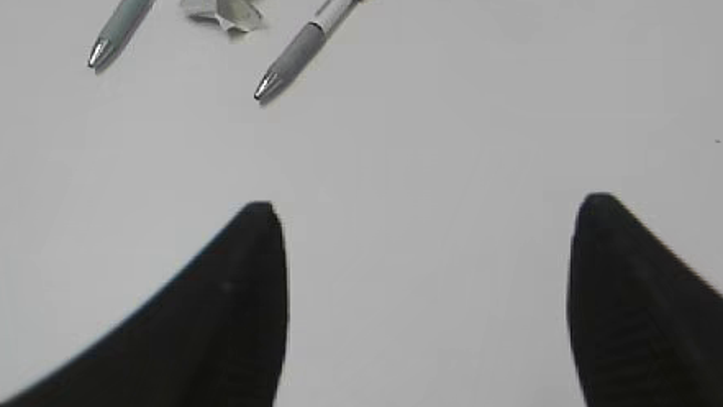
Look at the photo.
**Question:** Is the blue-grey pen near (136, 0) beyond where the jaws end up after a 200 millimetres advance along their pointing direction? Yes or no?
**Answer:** yes

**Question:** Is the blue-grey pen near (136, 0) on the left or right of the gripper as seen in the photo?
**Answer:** left

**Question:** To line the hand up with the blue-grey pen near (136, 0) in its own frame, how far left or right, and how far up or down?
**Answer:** left by 158 millimetres; down by 65 millimetres

